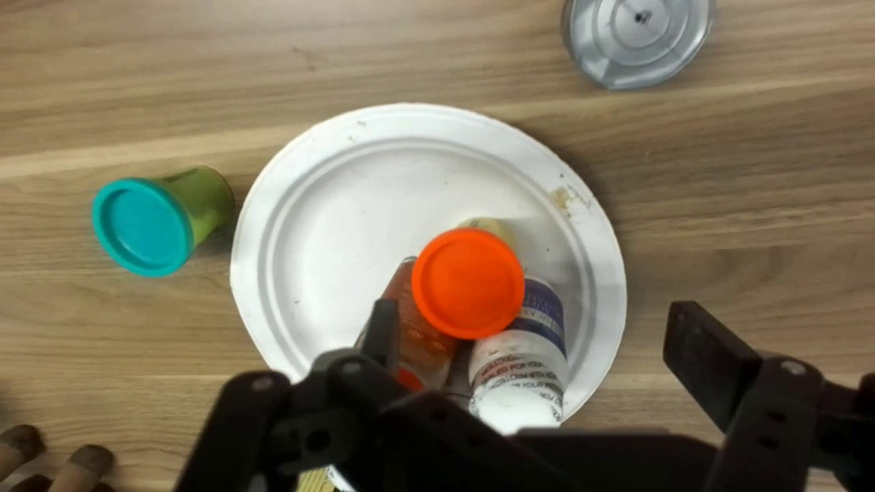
Any idea how far the white bottle seen at (x=519, y=376) is from the teal cup seen at (x=144, y=227)?
0.197 meters

Find the true width of the orange lid seen at (x=468, y=283).
0.051 meters

